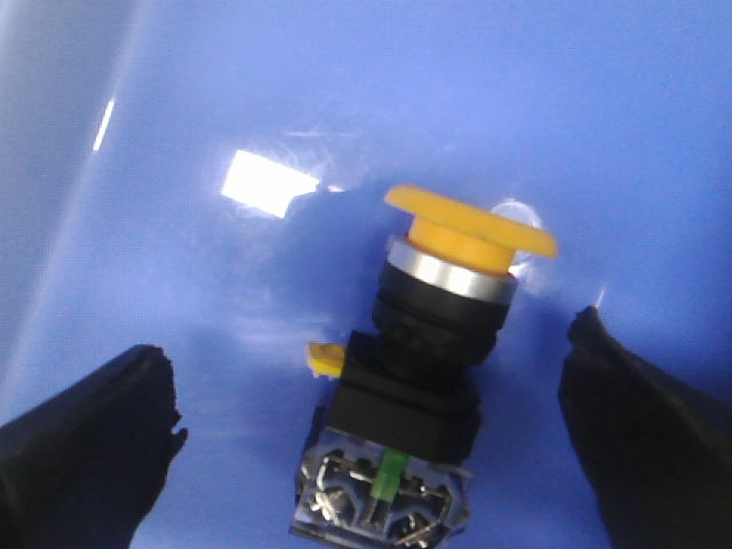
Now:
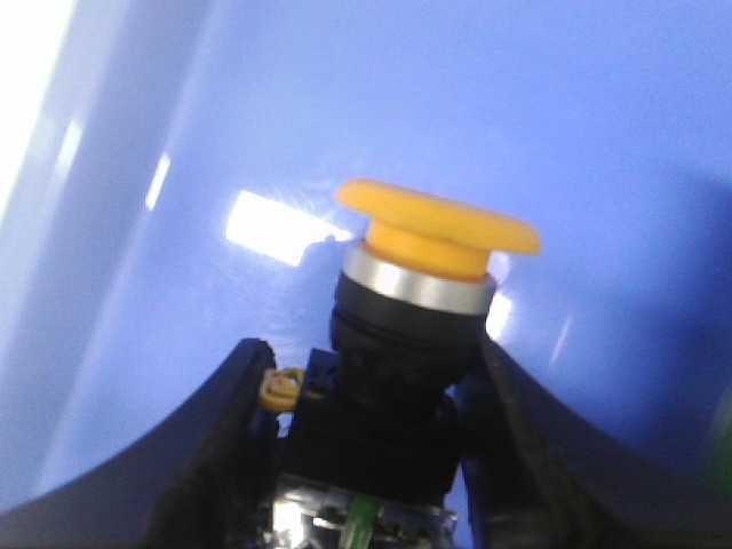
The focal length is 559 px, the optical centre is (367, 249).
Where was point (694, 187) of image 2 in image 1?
out of view
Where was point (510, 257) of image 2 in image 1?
[534, 210]
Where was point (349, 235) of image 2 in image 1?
[342, 188]
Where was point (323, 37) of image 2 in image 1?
out of view
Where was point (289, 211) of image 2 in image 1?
[271, 165]
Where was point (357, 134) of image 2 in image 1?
[347, 69]
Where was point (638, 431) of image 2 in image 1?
hidden
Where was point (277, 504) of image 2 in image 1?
moved
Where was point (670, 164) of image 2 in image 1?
out of view
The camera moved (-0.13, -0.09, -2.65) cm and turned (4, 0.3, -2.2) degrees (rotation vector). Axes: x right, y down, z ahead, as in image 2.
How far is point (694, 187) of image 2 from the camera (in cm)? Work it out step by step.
Match in image 1: out of view, so can't triangulate
Depth by eye ≈ 17.4 cm
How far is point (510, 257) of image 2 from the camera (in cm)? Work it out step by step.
Match in image 1: (534, 210)
Lens distortion: small
Without the rotation = (534, 210) rotated by (-4, -0.3, 2.2) degrees = (531, 255)
Parallax in x = 531 − 510 = 21 px
Pixels from centre = 531 − 367 = 164 px
Depth = (focal length × move right − pixels from centre × move ahead) / parallax = (559 × (-0.13) − 164 × (-2.65)) / 21 = (-72.67 − (-434.6)) / 21 = 361.93 / 21 = 17.2 cm
